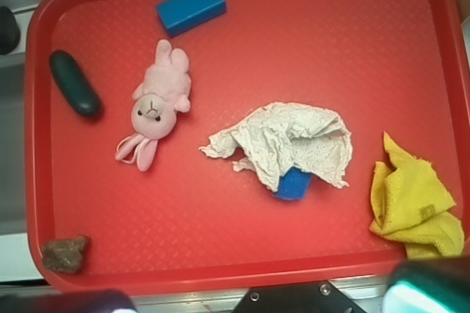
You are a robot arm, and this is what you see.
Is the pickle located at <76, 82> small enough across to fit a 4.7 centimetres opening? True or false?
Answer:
true
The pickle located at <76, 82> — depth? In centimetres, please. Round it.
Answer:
30 centimetres
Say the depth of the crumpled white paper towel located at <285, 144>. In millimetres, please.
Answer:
276 millimetres
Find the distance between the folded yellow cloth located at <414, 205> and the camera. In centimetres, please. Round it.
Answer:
28 centimetres
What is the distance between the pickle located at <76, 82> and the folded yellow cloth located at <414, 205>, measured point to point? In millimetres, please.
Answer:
327 millimetres
